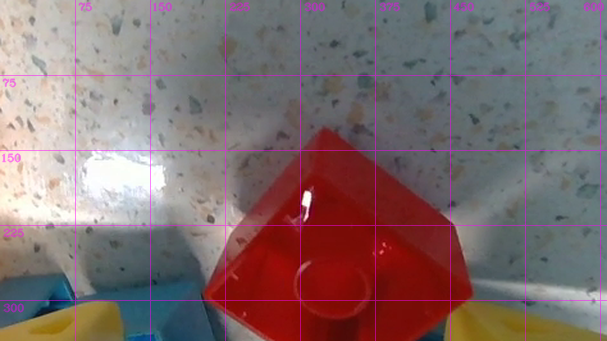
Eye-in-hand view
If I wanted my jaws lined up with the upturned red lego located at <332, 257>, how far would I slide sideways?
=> 0.8 centimeters to the right.
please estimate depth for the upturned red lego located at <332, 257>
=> Around 8.6 centimeters.
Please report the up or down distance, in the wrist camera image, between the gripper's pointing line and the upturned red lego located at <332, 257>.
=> 1.6 centimeters up.
